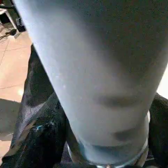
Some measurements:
Is it the case that pixel (127, 9) lies farther from the camera than pixel (71, 91)? (yes/no) No.
Is it the case that pixel (115, 138) lies farther from the camera than the tube near (101, 80)? (yes/no) Yes.
Is it the case that pixel (123, 137) lies farther from the camera than pixel (113, 8)? (yes/no) Yes.
What distance is pixel (25, 155) from the camera at in centimeters? Round it. 6 cm.
